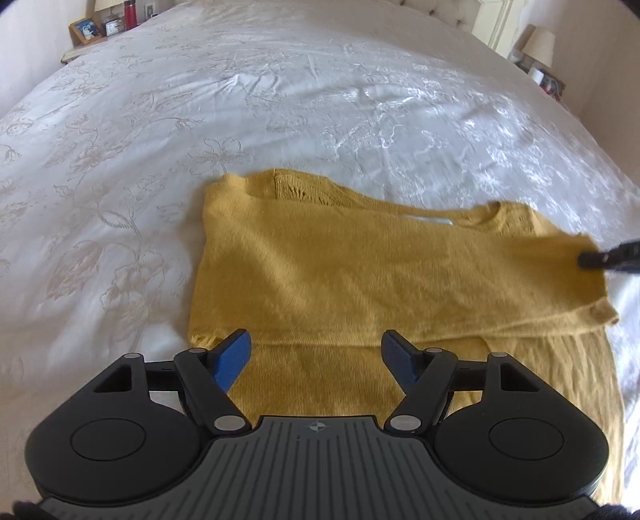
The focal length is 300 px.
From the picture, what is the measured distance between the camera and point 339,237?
0.237 m

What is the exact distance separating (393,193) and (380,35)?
35.12 inches

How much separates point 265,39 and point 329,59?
21.3 centimetres

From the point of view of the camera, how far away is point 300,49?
0.552 m

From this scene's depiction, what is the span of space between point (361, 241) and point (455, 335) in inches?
4.10

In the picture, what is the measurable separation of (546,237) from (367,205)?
0.235 m

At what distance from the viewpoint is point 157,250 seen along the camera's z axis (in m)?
0.209

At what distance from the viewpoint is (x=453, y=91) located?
0.556 meters

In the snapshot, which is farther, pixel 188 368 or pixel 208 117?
pixel 208 117

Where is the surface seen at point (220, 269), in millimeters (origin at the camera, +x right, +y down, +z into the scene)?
(-65, 2, 195)

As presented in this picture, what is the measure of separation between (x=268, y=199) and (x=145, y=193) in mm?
122

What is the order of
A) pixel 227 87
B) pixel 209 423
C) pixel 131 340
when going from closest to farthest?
pixel 209 423 < pixel 131 340 < pixel 227 87

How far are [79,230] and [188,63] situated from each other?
0.437 meters

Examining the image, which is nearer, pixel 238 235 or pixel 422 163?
pixel 238 235

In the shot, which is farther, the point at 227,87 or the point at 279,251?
the point at 227,87

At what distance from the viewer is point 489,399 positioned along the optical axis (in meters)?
0.063

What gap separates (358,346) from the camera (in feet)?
0.599

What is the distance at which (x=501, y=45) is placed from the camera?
1.128 metres

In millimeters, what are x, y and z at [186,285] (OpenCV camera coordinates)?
(-94, 13, 199)

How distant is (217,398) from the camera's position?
7.0cm

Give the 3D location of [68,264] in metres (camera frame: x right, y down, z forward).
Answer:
(-0.209, -0.002, 0.185)

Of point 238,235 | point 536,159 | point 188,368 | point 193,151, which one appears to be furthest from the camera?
point 536,159

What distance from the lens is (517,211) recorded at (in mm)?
297
